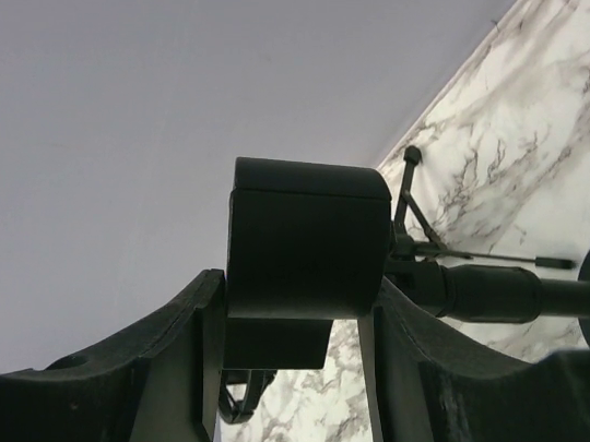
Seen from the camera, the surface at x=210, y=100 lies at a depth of 39.2 cm.
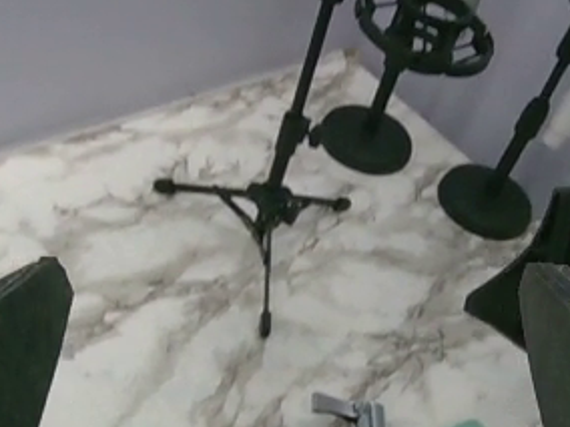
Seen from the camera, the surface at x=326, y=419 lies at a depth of 64.5 cm.
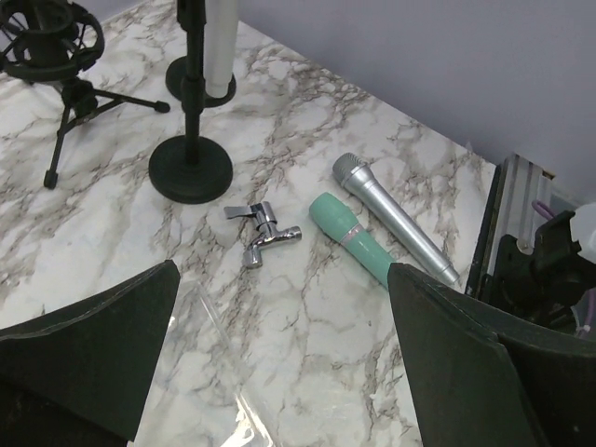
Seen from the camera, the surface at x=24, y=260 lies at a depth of 38.6 cm.
